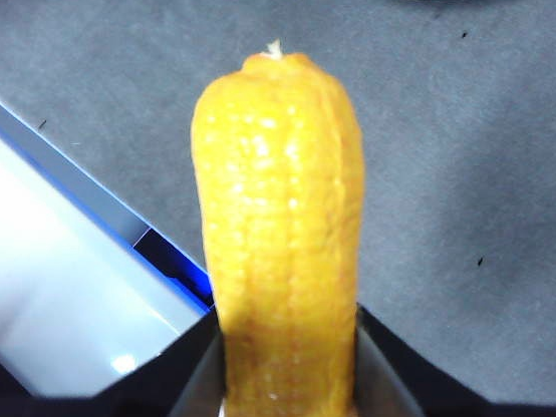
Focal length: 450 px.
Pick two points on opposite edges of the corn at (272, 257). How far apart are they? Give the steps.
Real span ≈ 3.5 cm
Edges: (206, 257), (356, 257)
Apparent span = 356 − 206 = 150 px
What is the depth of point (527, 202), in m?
0.320
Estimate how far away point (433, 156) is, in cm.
33.0
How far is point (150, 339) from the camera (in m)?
0.337
